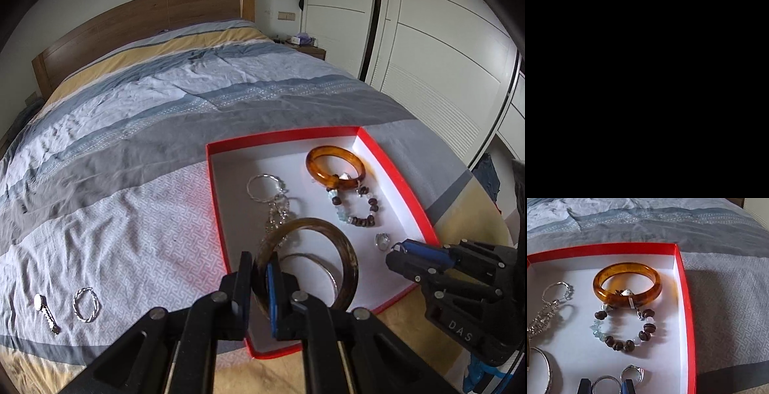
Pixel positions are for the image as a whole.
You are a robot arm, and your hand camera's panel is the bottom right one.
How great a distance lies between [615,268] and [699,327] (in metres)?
0.12

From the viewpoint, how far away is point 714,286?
0.723 feet

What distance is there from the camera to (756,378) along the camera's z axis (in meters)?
0.14

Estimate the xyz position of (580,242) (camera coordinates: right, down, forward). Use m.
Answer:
(-0.114, -0.101, 0.309)

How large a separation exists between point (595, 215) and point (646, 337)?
382 millimetres

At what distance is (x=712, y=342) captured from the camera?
16.6cm

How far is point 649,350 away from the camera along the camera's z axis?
16.4 centimetres

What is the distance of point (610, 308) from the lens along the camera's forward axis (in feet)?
0.62

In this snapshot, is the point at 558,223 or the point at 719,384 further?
the point at 558,223

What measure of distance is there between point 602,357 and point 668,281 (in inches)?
4.63

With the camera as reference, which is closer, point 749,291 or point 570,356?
point 570,356

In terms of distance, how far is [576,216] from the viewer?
44.8 cm

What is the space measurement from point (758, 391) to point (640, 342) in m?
0.12

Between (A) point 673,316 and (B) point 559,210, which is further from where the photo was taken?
(B) point 559,210

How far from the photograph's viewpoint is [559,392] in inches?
5.18

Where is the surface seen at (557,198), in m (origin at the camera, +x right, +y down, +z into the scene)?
(-0.367, -0.470, 0.693)

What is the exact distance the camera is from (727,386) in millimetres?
136

